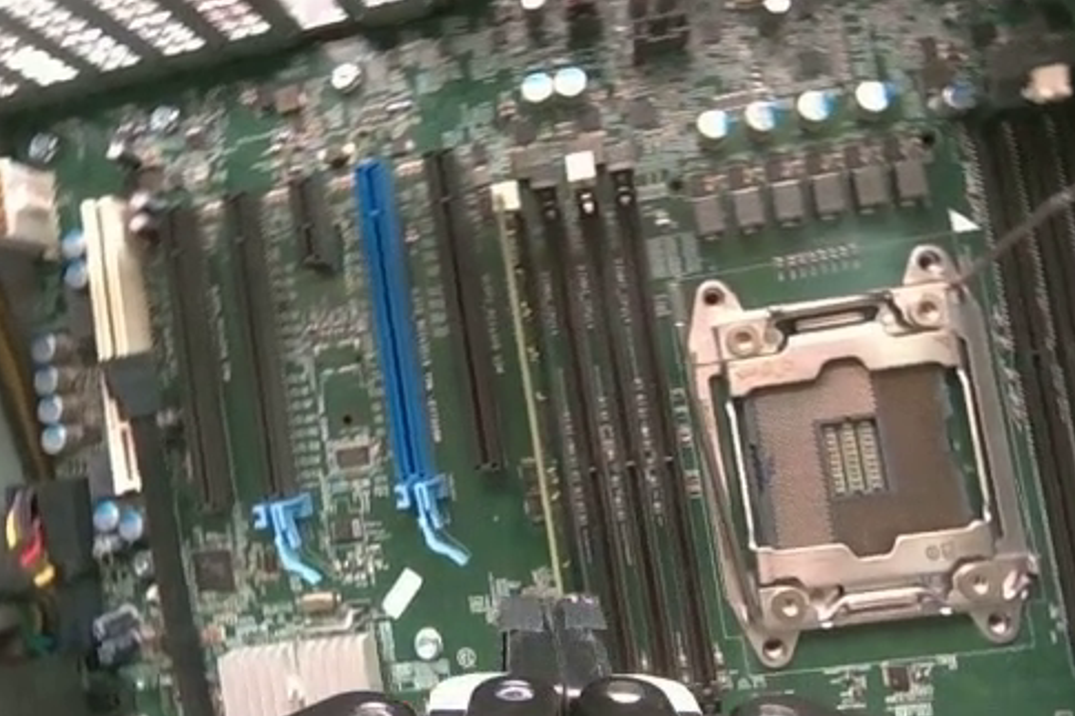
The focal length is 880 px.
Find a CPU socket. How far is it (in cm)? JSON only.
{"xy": [863, 493], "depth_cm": 22.5}
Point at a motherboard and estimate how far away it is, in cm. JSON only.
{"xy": [603, 282], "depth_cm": 23.7}
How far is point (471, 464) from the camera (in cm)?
23.8
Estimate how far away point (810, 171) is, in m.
0.234
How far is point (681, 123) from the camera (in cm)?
24.1
